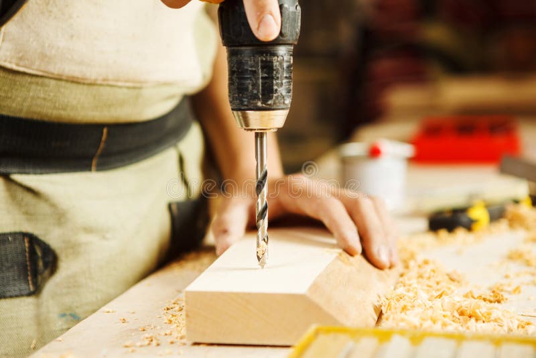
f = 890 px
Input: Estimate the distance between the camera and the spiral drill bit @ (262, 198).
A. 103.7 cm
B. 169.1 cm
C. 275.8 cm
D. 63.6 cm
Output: D. 63.6 cm
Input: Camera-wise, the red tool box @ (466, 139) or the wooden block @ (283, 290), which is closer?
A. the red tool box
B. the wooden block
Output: B. the wooden block
